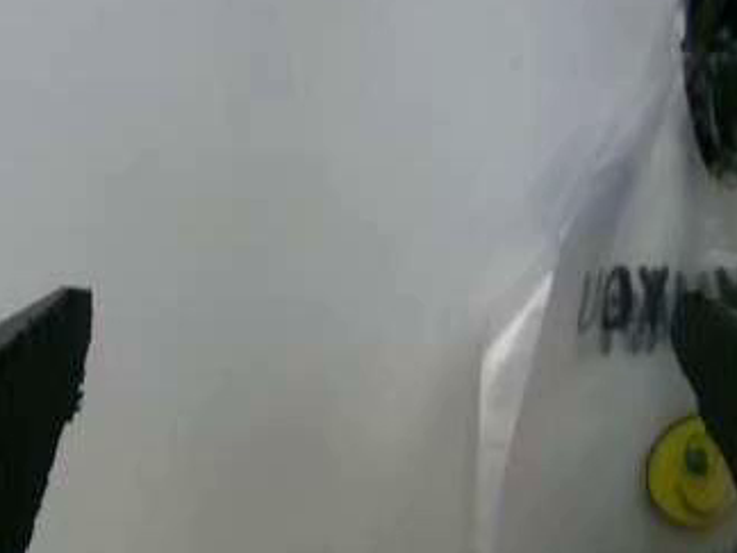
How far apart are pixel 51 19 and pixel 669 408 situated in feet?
1.417

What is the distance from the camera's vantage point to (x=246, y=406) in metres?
0.495

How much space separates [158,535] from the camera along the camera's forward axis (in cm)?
49.9

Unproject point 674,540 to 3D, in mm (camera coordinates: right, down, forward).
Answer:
(199, 130, 491)

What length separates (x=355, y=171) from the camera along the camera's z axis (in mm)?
485

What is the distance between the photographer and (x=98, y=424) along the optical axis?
0.485 meters

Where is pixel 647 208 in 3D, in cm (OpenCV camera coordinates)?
(17.3, -3.1, 47.4)

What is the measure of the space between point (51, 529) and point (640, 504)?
1.282ft

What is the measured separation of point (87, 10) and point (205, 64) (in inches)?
3.03

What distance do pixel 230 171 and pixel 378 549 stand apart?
222 millimetres

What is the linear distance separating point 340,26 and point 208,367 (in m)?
0.188

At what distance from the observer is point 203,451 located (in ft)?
1.626

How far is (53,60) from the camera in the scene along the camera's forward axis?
454 mm

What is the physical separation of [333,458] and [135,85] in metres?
0.227

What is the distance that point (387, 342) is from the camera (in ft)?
1.645

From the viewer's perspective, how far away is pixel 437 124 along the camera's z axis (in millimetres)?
488

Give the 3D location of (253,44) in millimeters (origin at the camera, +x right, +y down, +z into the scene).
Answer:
(-73, -110, 468)

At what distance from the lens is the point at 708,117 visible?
471 millimetres
